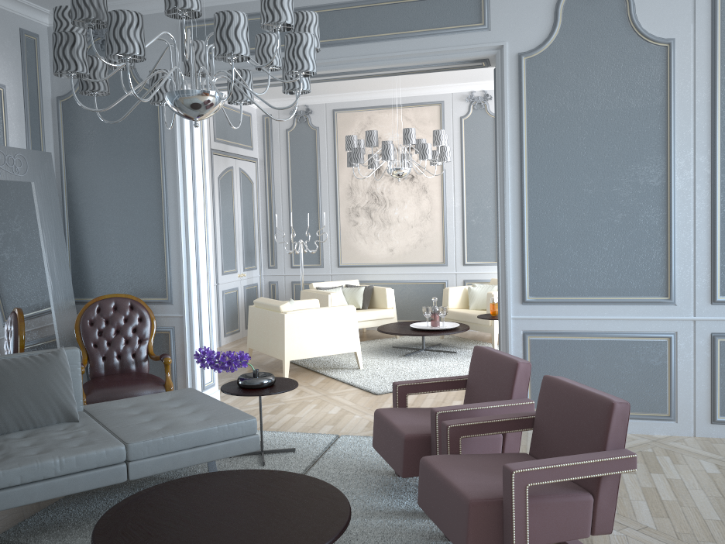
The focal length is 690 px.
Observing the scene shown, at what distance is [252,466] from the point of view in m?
3.53

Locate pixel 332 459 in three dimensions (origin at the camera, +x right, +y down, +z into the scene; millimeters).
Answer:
(-157, 983, 3597)

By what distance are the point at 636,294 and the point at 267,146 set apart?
5.35 m

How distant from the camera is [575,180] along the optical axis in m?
3.91

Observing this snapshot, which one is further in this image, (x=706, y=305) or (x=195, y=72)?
(x=706, y=305)

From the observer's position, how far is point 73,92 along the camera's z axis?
2405 mm

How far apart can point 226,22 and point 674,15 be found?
8.79ft

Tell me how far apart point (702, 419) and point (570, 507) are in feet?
6.53

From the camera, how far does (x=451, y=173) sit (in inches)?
303

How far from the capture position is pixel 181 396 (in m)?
3.58

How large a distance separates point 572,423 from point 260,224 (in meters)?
6.27

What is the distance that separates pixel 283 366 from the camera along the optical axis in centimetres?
551

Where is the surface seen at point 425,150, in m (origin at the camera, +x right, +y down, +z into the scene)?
(0.55, -1.06, 6.02)

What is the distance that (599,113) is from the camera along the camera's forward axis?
152 inches

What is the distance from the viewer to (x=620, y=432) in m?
2.29

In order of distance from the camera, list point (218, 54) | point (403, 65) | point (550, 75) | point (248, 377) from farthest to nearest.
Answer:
1. point (403, 65)
2. point (550, 75)
3. point (248, 377)
4. point (218, 54)

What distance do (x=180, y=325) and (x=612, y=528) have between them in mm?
3119

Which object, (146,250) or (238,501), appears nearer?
(238,501)

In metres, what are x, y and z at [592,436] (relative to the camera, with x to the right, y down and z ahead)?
(0.77, 0.56, 2.34)

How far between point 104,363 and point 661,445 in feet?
10.9

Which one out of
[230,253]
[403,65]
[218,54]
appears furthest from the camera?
[230,253]

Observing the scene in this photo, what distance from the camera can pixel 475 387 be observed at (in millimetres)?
3276
